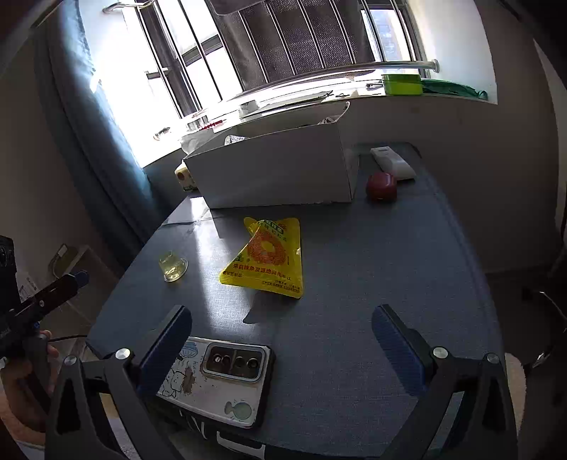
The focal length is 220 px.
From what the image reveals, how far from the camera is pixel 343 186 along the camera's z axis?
0.938ft

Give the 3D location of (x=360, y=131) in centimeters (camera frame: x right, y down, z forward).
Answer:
(19.7, -27.4, 45.0)

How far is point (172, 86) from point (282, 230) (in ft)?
3.925

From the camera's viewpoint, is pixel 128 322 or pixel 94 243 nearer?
pixel 128 322

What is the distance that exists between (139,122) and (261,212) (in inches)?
30.78

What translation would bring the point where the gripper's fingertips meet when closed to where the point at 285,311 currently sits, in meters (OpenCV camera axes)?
(0.005, 0.028, 0.076)

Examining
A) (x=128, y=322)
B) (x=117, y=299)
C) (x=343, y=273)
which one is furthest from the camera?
(x=117, y=299)

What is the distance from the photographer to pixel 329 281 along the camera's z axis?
215mm

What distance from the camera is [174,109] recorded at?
0.886m

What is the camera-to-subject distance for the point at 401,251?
0.210 meters

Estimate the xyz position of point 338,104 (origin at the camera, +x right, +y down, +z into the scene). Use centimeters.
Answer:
(11.9, -28.3, 36.2)

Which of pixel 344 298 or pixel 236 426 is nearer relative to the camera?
pixel 236 426

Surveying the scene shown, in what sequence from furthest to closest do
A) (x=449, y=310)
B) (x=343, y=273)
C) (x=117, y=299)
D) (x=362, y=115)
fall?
(x=362, y=115)
(x=117, y=299)
(x=343, y=273)
(x=449, y=310)

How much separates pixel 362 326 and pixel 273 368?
0.274 ft

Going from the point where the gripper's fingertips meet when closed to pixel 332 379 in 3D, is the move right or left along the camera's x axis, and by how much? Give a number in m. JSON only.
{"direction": "right", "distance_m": 0.040}

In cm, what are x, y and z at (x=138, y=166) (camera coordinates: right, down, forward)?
(-51.2, -28.8, 63.7)

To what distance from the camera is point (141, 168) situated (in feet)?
2.168

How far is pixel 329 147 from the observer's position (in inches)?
9.88

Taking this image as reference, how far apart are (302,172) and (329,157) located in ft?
0.149

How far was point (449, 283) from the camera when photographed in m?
0.161

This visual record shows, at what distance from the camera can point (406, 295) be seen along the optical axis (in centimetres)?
17.3

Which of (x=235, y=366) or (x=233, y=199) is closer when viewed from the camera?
(x=235, y=366)

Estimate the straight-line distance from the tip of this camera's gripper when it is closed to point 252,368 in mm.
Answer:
75

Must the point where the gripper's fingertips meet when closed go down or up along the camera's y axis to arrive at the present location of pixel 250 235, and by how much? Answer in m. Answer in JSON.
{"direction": "up", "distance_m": 0.051}

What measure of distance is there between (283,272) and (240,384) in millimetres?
117

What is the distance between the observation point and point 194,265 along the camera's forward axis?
0.305 m
